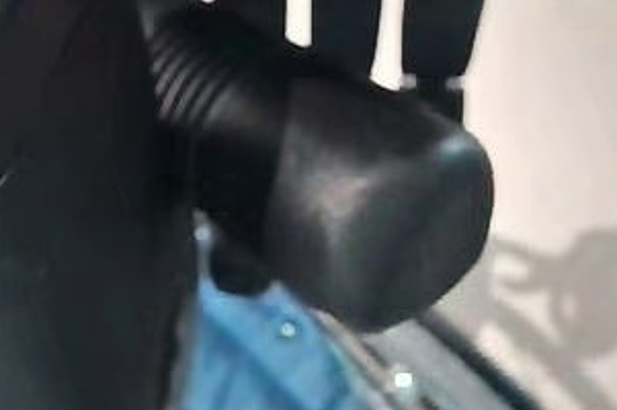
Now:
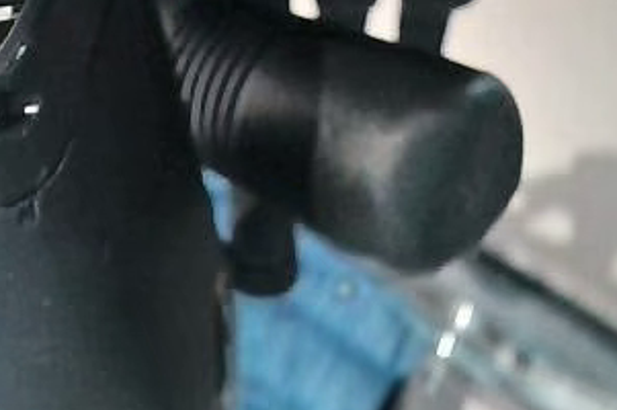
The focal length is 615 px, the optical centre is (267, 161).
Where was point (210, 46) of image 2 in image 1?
moved
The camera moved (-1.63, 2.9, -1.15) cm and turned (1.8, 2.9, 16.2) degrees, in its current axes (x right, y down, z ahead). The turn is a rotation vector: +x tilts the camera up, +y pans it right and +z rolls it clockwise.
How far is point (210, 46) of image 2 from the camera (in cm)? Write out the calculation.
Same point in image 1: it moved, so can't triangulate
Depth by eye ≈ 10.3 cm
